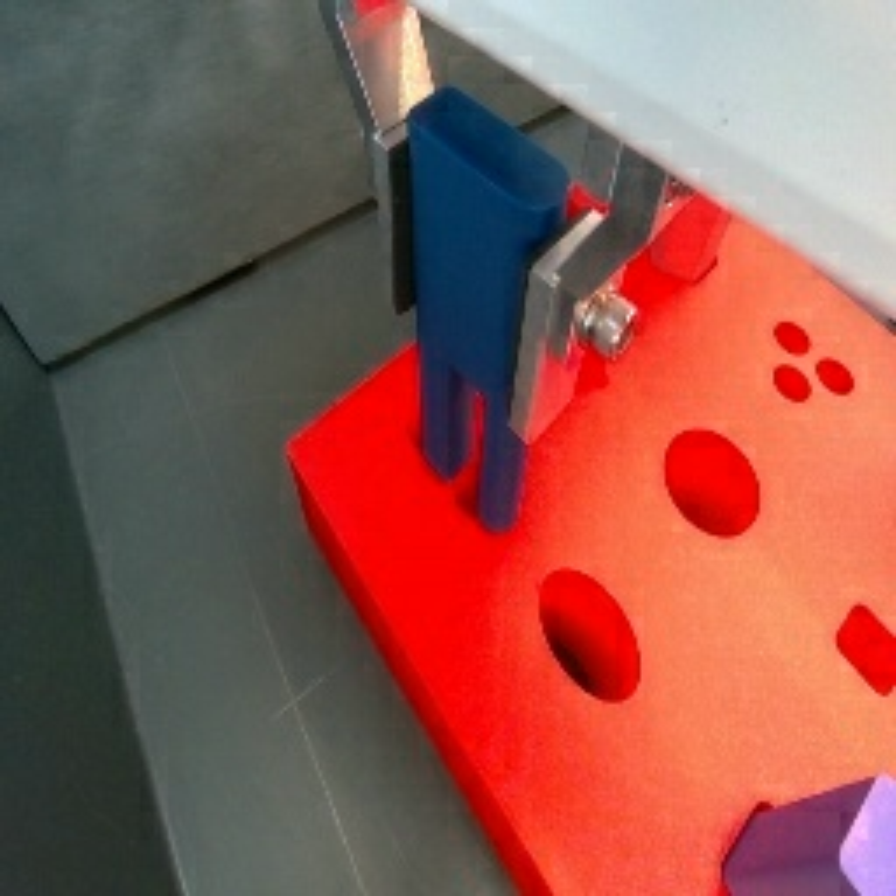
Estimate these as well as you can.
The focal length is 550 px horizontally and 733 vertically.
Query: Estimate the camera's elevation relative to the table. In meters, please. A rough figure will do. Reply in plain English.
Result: The lens's height over the table is 0.22 m.
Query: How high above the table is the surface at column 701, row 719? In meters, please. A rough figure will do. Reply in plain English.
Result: Relative to the table, the height of the surface at column 701, row 719 is 0.05 m.
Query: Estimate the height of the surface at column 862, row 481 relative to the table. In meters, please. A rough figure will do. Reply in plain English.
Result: The surface at column 862, row 481 is 0.05 m above the table.
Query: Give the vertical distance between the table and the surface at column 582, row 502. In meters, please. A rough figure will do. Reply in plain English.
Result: Measured up from the table, the surface at column 582, row 502 is at 0.05 m.
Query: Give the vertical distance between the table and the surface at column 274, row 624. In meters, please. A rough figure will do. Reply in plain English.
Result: The surface at column 274, row 624 is 0.00 m above the table.
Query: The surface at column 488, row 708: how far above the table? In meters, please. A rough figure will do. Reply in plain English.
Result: Relative to the table, the height of the surface at column 488, row 708 is 0.05 m.
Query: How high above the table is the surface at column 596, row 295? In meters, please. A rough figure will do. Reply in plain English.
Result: The surface at column 596, row 295 is 0.15 m above the table.
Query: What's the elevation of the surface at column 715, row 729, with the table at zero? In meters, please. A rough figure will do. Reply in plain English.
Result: Relative to the table, the height of the surface at column 715, row 729 is 0.05 m.
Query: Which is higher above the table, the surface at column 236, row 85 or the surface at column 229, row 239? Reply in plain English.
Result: The one that's higher is the surface at column 236, row 85.
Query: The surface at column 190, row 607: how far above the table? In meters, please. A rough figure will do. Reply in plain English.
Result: Measured up from the table, the surface at column 190, row 607 is at 0.00 m.
